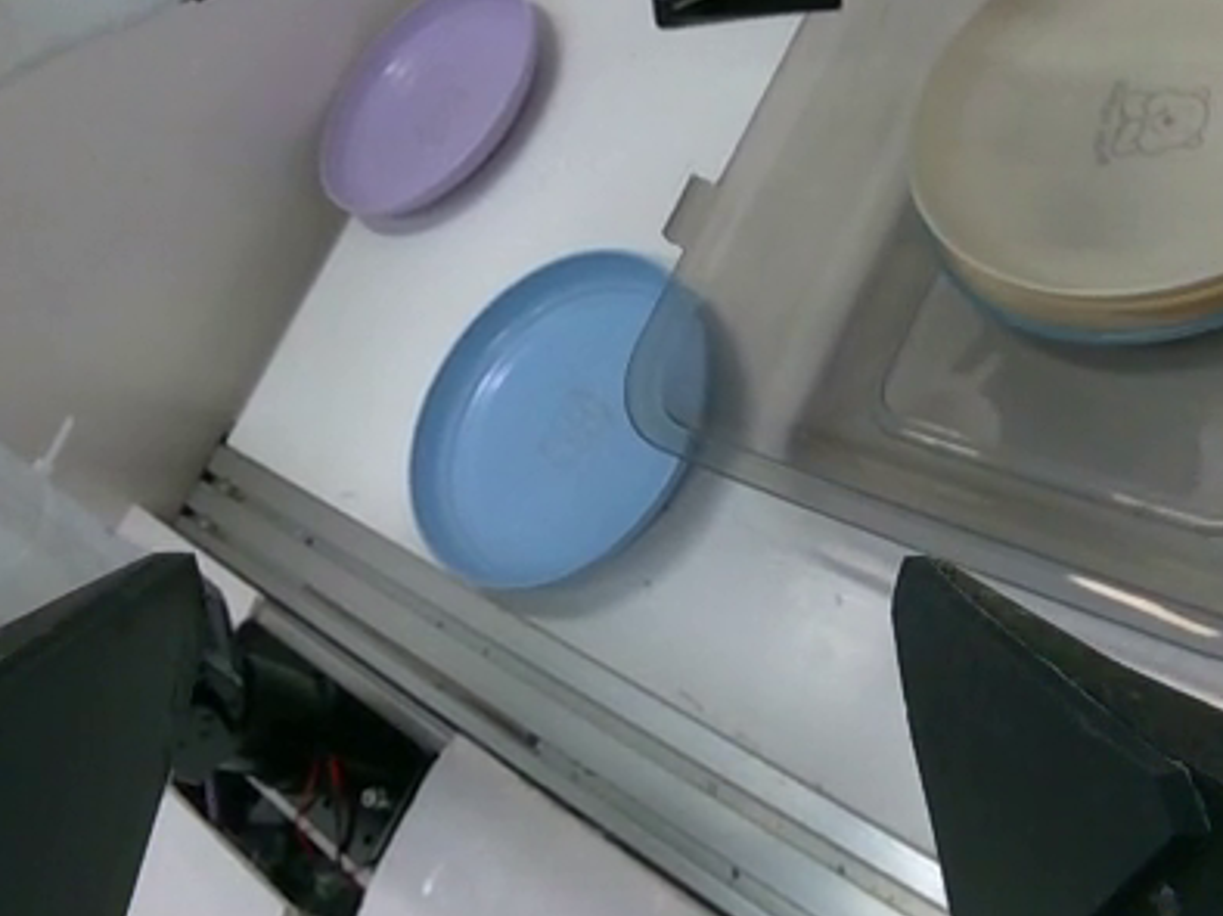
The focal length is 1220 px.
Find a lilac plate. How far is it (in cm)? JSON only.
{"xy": [426, 104], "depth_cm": 89.8}
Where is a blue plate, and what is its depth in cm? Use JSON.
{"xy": [538, 476], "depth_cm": 66.8}
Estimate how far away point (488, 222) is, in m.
0.80
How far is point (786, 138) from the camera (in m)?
0.62
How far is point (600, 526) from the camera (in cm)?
62.7
